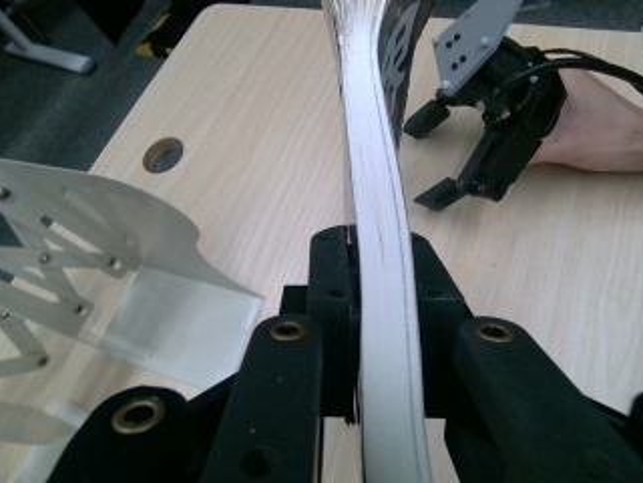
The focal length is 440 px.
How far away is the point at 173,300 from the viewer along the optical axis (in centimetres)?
39.3

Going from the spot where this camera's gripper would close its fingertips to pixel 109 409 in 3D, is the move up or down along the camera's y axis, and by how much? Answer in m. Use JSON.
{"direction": "down", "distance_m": 0.017}

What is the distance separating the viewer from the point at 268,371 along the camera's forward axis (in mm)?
63

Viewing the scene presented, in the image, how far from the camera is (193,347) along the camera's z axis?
369 mm

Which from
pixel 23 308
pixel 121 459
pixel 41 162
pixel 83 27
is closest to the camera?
pixel 121 459

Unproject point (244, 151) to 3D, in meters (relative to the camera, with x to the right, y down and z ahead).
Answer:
(-0.081, -0.094, 0.457)

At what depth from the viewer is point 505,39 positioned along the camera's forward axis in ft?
0.932

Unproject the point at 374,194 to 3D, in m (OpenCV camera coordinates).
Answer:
(0.010, -0.009, 0.082)

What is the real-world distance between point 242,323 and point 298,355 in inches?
12.34

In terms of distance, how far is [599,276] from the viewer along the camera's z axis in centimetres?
32.2

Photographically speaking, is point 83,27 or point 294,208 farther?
point 83,27

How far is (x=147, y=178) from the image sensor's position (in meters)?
0.471

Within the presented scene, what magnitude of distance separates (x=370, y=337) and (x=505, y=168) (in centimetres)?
28.0

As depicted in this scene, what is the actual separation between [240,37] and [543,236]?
42.7 cm

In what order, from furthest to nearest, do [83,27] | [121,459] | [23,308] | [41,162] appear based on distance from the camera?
[83,27]
[41,162]
[23,308]
[121,459]

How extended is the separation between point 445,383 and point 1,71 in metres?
2.342

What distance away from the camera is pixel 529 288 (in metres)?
0.331

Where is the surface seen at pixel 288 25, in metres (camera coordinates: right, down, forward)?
(-0.041, -0.267, 0.536)

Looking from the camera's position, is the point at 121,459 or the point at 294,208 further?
the point at 294,208

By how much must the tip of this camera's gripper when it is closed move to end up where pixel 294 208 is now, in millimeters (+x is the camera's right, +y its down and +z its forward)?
(-37, -38, 299)

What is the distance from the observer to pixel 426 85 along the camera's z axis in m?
0.447

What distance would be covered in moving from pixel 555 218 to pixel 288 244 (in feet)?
0.740

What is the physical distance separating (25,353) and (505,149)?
1.293ft

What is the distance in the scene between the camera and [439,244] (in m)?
0.364

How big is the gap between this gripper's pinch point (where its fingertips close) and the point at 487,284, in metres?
0.258

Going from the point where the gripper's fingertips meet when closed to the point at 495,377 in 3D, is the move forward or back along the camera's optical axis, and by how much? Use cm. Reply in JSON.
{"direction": "back", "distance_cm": 5.2}

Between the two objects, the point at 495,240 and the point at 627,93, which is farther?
the point at 627,93
